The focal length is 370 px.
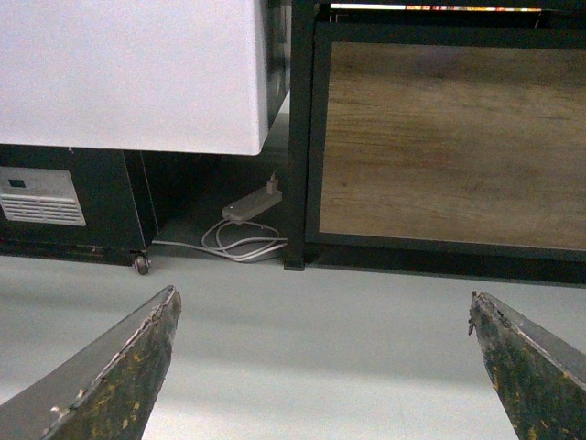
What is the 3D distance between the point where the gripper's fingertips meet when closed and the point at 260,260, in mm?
870

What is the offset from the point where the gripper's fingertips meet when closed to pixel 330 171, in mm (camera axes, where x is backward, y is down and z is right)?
(-683, -132, 74)

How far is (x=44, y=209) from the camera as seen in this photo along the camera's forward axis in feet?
2.844

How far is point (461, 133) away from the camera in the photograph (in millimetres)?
725

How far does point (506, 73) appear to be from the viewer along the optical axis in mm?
650

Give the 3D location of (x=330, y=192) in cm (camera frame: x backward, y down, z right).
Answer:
(-80.8, -6.9, 8.6)

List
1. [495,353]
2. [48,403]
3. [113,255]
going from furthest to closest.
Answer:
[113,255]
[495,353]
[48,403]

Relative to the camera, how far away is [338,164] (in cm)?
77.7

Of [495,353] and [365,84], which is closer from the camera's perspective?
[495,353]

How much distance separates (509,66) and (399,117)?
20.2 cm

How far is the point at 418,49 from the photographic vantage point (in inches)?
25.19

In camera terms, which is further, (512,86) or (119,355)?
(512,86)

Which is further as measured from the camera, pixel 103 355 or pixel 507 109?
pixel 507 109

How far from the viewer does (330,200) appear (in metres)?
0.819

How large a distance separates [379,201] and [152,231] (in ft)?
1.850

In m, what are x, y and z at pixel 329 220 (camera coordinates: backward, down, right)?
(-0.844, -0.007, 0.085)

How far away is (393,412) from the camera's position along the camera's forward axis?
63.5 cm

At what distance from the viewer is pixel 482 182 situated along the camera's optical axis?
2.529 ft

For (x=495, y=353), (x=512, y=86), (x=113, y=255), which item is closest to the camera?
(x=495, y=353)

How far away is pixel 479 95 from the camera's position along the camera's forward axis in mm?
681

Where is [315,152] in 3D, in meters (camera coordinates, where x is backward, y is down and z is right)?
(-0.758, -0.147, 0.048)

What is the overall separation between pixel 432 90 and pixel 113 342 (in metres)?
0.739

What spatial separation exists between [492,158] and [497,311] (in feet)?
2.505

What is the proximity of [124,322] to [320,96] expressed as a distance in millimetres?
682

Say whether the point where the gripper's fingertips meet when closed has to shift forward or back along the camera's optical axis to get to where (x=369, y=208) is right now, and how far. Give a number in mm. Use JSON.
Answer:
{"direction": "forward", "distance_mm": 722}

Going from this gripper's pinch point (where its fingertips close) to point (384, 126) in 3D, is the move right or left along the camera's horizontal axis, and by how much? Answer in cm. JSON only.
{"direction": "right", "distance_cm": 17.7}

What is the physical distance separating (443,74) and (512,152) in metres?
0.219
